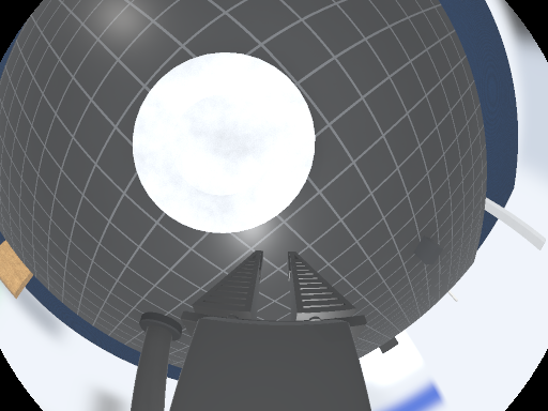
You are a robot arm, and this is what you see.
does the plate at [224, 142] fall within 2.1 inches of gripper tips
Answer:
no
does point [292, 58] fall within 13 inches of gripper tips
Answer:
yes
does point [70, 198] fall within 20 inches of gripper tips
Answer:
yes
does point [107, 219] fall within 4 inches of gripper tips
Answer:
no
